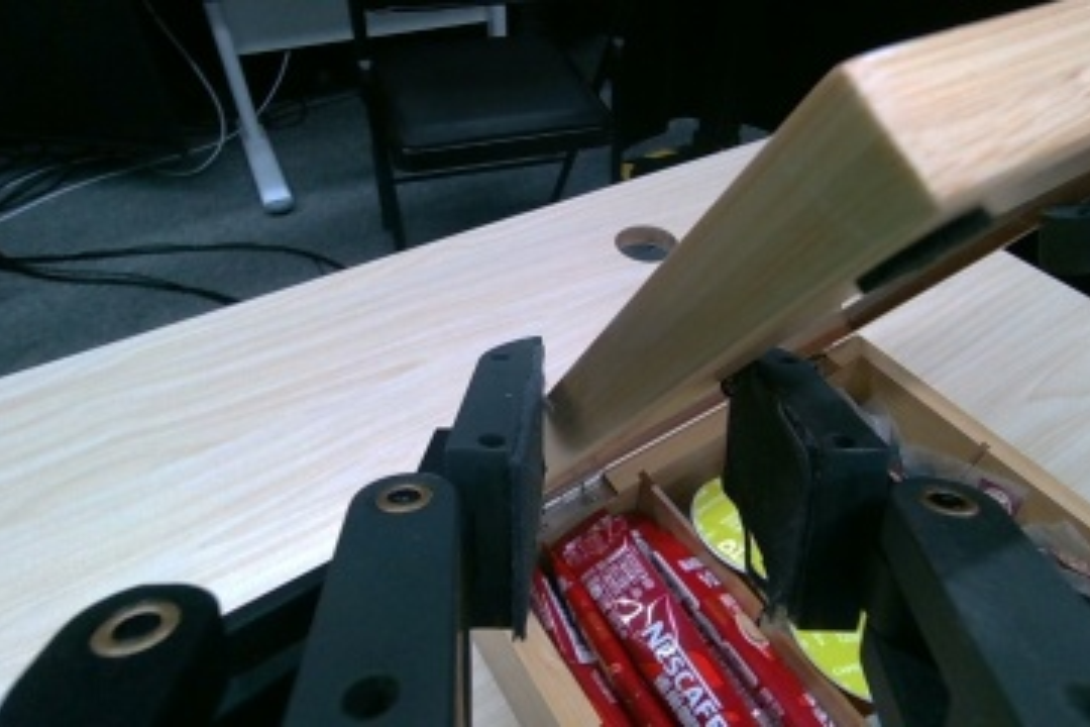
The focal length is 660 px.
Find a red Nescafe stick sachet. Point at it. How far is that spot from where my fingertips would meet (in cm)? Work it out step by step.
Where the fingertips would meet: at (640, 407), depth ≈ 11.4 cm
Red Nescafe stick sachet: at (649, 619), depth ≈ 22.2 cm
Ahead = object depth − fingertip depth = 22.2 − 11.4 = 10.8 cm
Right of the fingertips ≈ 1.2 cm
Down from the fingertips ≈ 7.9 cm
Distance = √(ahead² + right² + down²) = √(10.8² + 1.2² + 7.9²) = 13.4 cm
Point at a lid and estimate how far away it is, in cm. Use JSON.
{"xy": [982, 122], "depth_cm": 4.9}
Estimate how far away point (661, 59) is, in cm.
158.0
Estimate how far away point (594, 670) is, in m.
0.22
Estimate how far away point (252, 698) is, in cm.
6.1
